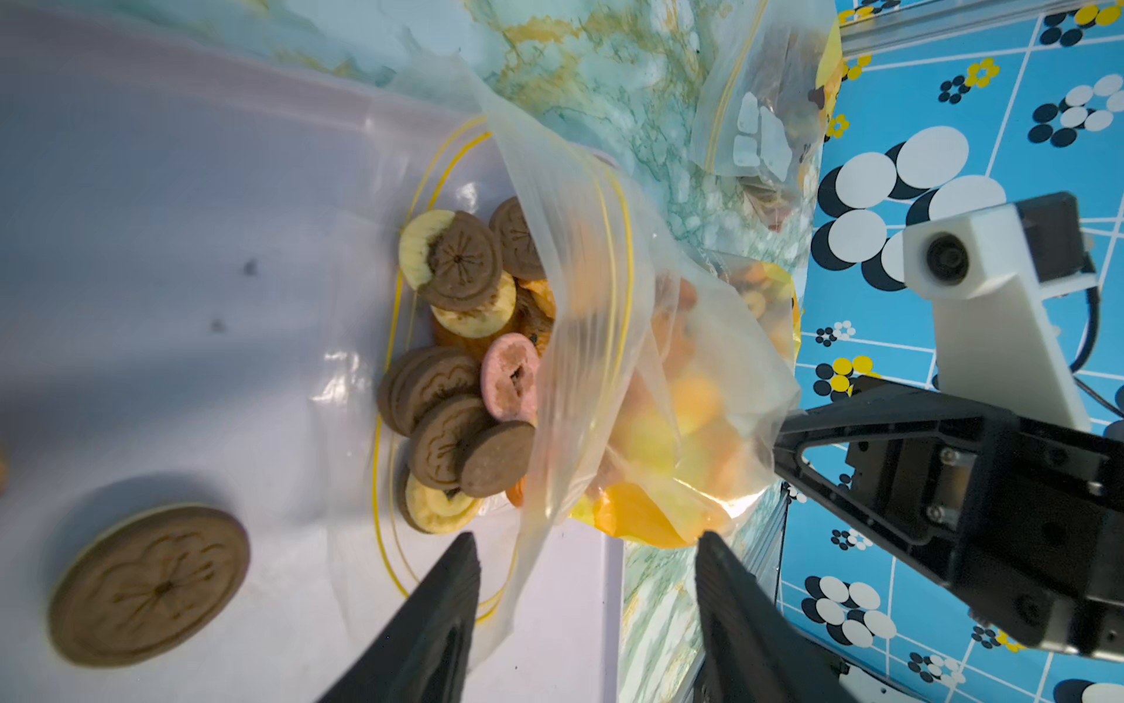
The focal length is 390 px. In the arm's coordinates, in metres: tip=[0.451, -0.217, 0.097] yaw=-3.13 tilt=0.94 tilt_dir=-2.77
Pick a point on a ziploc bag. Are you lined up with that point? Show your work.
Ziploc bag: at (458, 150)
Going straight down, the gripper lands at: (448, 476)
Offset right in the picture ≈ 0.025 m
Offset up in the picture ≈ 0.102 m
Picture right, in the arm's axes = (cos(yaw), sin(yaw)) = (cos(-3.13), sin(-3.13)) = (-1.000, -0.012)
Picture up, in the arm's axes = (-sin(yaw), cos(yaw)) = (0.012, -1.000)
Move = offset right × picture right + offset up × picture up = 0.025 × (-1.000, -0.012) + 0.102 × (0.012, -1.000) = (-0.024, -0.102) m
Target = tip + move = (0.451, -0.217) + (-0.024, -0.102) = (0.427, -0.319) m
Length of the move = √((-0.024)² + (-0.102)²) = 0.105 m
Lined up (within 0.02 m)? 0.105 ≥ 0.02, so no
